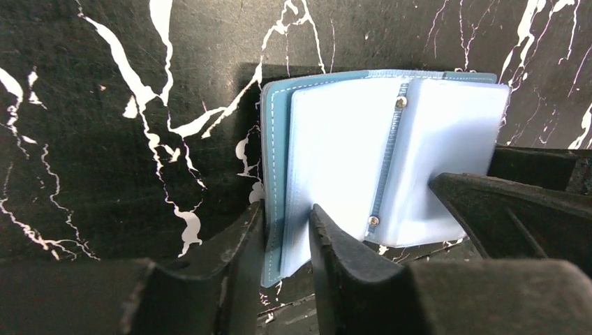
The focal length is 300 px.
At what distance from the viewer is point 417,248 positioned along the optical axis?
24.0 cm

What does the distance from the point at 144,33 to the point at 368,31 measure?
90 millimetres

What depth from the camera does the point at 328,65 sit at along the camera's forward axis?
13.0 centimetres

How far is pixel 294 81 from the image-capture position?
11.5cm

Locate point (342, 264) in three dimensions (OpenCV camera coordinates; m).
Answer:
(0.012, 0.022, 0.072)

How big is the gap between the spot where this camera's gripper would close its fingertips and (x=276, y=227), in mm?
16

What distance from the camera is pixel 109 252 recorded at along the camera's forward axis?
0.414 ft

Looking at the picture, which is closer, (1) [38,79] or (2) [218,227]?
(1) [38,79]

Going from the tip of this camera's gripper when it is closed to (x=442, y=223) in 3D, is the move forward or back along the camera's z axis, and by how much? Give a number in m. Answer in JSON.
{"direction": "forward", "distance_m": 0.033}

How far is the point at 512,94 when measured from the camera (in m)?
0.20

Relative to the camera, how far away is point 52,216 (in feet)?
0.36

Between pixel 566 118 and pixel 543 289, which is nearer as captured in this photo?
pixel 543 289

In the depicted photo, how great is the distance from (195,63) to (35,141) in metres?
0.06

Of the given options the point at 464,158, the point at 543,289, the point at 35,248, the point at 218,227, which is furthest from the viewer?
the point at 464,158

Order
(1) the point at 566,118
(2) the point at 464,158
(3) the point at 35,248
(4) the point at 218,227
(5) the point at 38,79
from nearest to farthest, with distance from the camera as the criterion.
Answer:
(5) the point at 38,79 < (3) the point at 35,248 < (4) the point at 218,227 < (2) the point at 464,158 < (1) the point at 566,118

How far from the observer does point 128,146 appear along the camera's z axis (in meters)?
0.11

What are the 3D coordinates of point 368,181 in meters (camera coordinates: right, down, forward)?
(0.042, 0.006, 0.161)

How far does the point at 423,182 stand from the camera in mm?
165

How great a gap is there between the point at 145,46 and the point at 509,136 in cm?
24.4

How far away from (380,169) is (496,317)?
0.448 ft

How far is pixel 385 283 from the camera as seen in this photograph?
40mm

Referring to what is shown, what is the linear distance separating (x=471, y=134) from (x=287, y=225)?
113 mm

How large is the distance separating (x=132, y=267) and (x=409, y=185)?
0.15m

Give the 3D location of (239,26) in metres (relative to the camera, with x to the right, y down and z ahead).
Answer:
(-0.018, -0.051, 0.108)

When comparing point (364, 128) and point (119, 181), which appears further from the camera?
point (364, 128)

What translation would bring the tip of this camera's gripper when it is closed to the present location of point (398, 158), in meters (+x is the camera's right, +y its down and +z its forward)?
(0.059, -0.024, 0.008)

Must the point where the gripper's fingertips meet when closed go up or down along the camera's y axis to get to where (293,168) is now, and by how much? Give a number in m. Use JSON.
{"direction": "up", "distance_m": 0.018}
